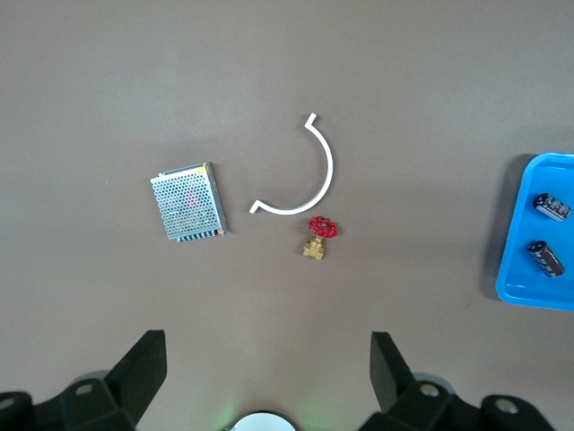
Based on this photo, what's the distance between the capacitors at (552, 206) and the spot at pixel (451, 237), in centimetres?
16.1 cm.

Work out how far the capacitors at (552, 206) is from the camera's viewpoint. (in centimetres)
56.4 cm.

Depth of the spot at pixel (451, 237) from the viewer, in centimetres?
61.8 cm.

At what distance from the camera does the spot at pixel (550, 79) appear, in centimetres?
55.2 cm.

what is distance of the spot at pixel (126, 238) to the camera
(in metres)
0.652 m.

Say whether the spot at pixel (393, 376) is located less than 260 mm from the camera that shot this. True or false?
True.

